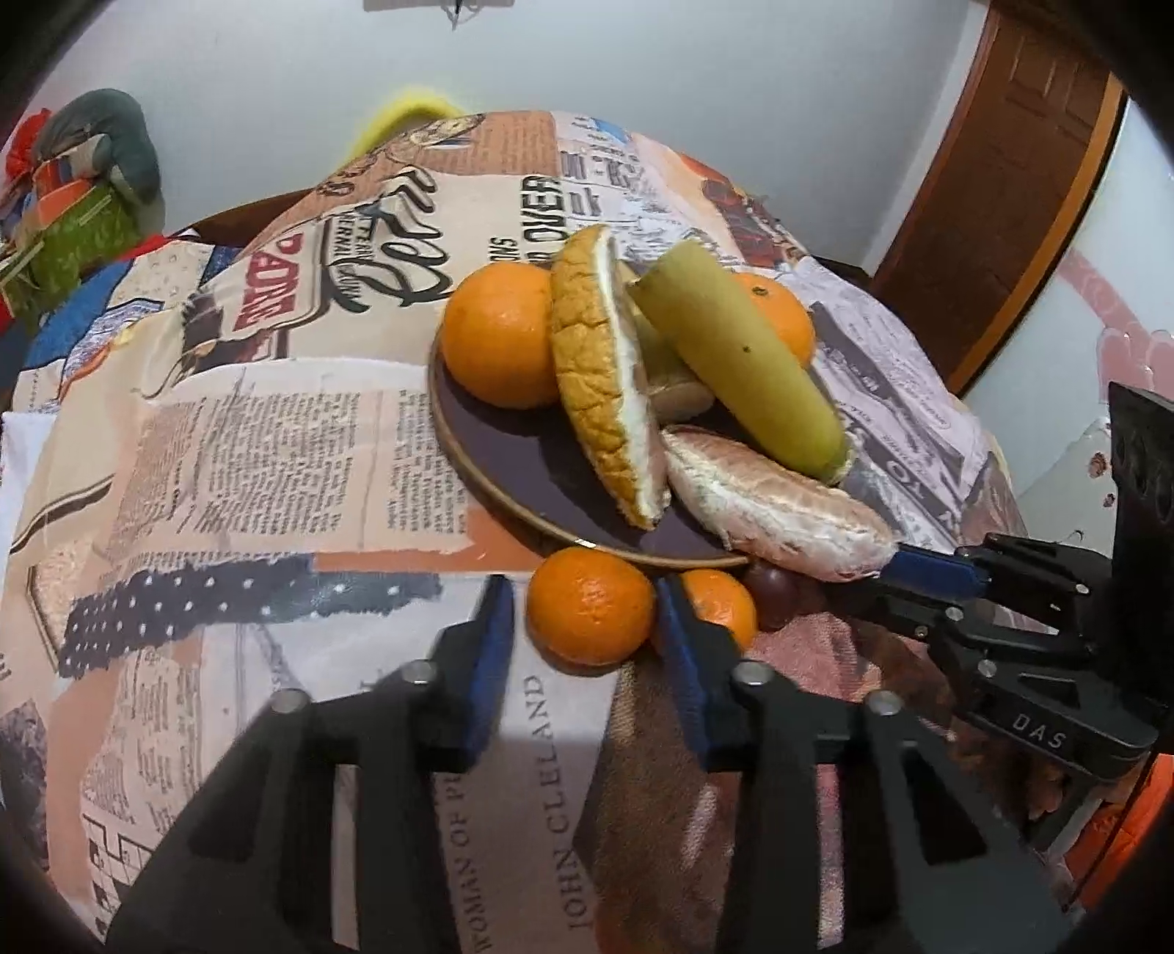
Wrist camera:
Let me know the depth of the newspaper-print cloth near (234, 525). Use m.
0.122 metres
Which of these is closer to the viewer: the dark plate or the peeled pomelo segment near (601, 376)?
the peeled pomelo segment
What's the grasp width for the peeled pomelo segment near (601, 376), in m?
0.027 metres
